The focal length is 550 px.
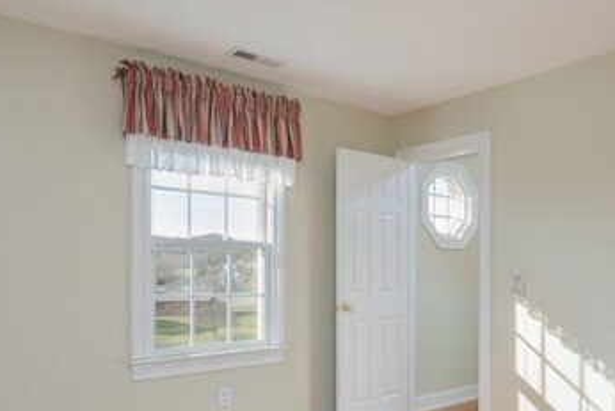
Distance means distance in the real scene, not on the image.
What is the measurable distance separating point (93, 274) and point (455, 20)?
7.79 feet

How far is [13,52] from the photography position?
306 cm

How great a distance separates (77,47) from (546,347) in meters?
3.27

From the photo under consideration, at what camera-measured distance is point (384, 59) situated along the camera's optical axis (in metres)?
3.45

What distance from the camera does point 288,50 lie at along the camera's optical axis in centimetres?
337

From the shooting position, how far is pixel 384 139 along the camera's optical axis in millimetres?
4610

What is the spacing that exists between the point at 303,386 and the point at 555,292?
1860mm

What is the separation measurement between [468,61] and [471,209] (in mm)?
2136

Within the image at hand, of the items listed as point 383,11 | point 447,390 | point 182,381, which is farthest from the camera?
point 447,390

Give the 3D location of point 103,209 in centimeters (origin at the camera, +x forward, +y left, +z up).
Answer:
(324, 114, -3)

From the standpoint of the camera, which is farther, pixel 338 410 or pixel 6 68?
pixel 338 410

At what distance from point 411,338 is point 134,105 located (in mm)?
2647

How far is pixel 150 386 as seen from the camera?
10.7 feet

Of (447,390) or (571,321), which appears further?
(447,390)

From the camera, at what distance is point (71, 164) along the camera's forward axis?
3173 millimetres

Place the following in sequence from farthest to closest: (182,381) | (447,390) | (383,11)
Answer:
1. (447,390)
2. (182,381)
3. (383,11)

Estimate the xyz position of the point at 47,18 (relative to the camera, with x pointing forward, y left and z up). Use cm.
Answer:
(307, 132, 94)

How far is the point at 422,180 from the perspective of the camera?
502 cm

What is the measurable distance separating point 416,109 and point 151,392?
2842mm

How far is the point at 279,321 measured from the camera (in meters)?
3.83

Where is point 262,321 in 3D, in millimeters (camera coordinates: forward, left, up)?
(3822, 307, -812)

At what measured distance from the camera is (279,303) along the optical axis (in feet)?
12.6

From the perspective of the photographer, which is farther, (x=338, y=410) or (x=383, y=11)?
(x=338, y=410)
